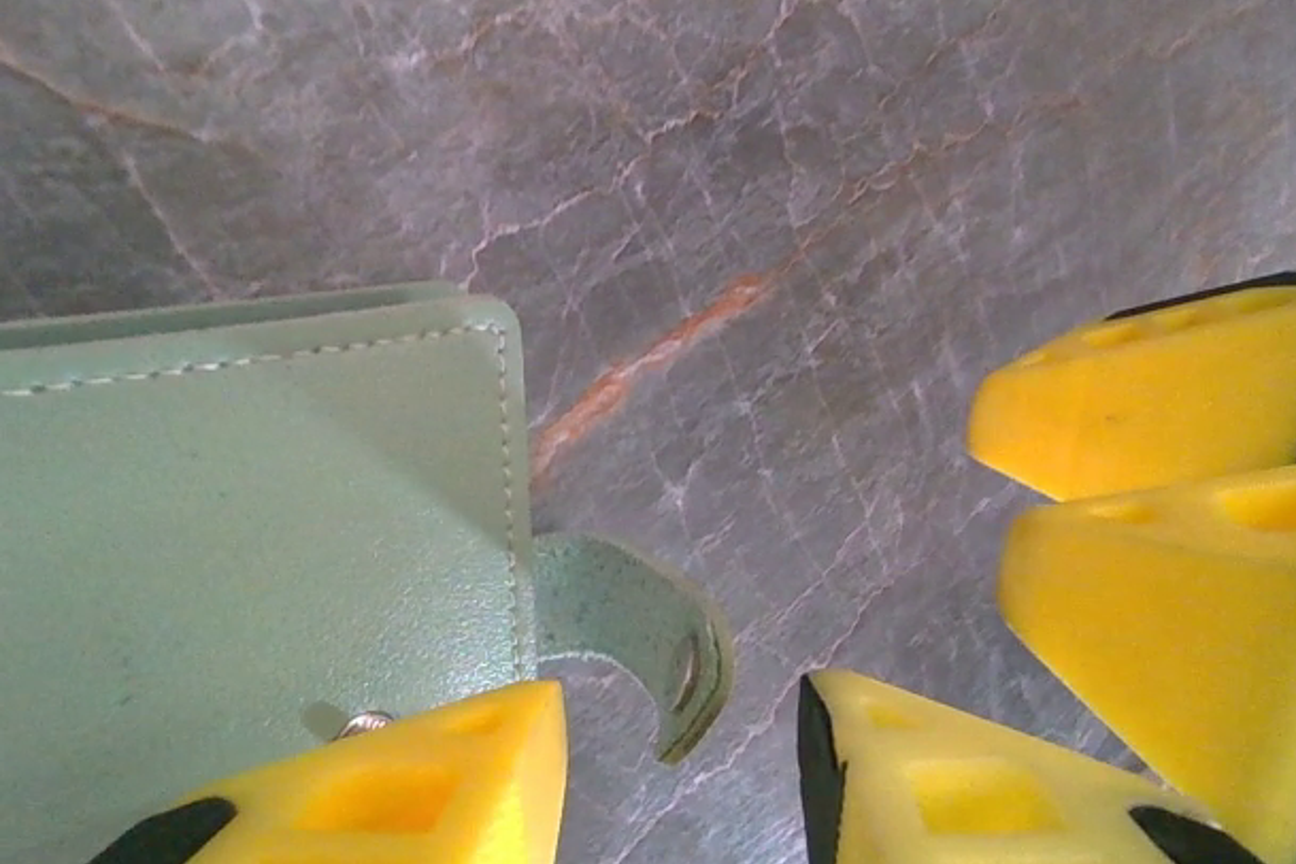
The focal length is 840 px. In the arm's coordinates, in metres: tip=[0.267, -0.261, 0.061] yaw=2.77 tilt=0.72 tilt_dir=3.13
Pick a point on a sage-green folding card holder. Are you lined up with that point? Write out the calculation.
Sage-green folding card holder: at (267, 537)
Going straight down, the gripper lands at: (547, 622)
Offset right in the picture ≈ -0.034 m
Offset up in the picture ≈ 0.020 m
Picture right, in the arm's axes = (cos(yaw), sin(yaw)) = (cos(2.77), sin(2.77)) = (-0.932, 0.363)
Picture up, in the arm's axes = (-sin(yaw), cos(yaw)) = (-0.363, -0.932)
Move = offset right × picture right + offset up × picture up = -0.034 × (-0.932, 0.363) + 0.020 × (-0.363, -0.932) = (0.024, -0.031) m
Goal = tip + move = (0.267, -0.261) + (0.024, -0.031) = (0.291, -0.292) m
Length of the move = √(0.024² + (-0.031)²) = 0.039 m
Lined up (within 0.02 m)? 0.039 ≥ 0.02, so no
